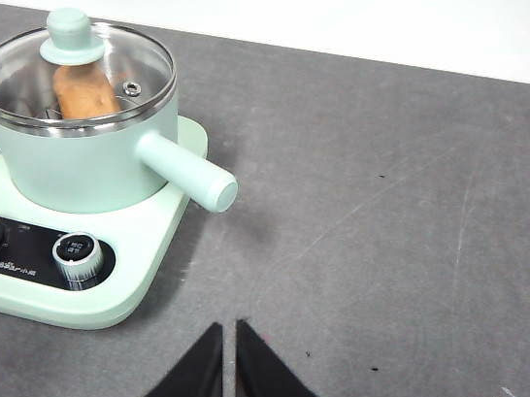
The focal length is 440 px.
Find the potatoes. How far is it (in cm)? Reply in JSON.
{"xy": [84, 94], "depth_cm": 34.9}
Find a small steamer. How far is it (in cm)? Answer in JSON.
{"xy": [84, 146], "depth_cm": 32.1}
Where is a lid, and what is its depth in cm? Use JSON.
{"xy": [75, 60], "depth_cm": 33.1}
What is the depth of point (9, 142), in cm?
33.3
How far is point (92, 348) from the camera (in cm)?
34.9
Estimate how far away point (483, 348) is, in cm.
36.7
